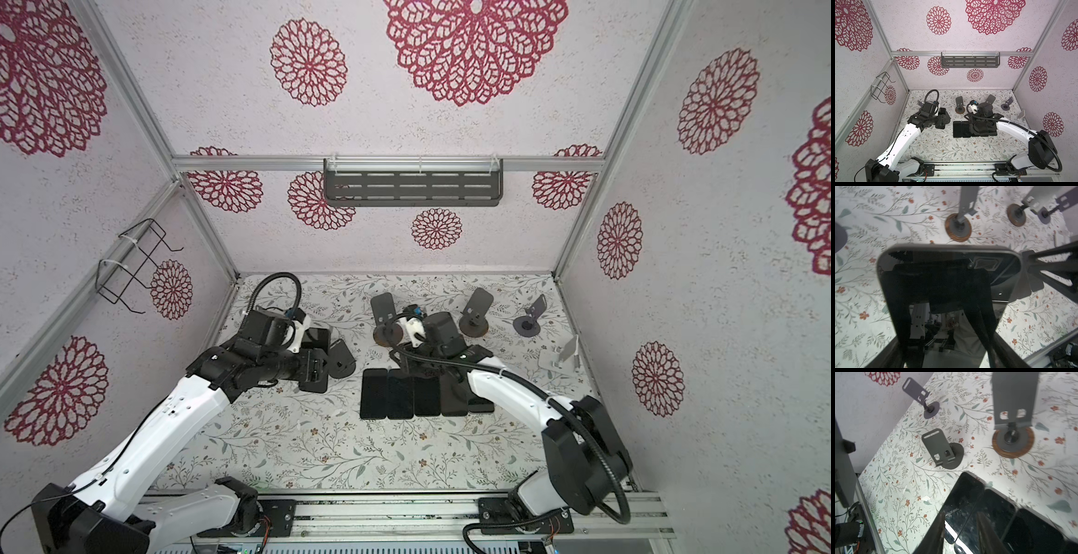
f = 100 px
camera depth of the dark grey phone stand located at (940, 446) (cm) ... 25
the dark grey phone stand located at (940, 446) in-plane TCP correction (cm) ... left: 5, then up: 0
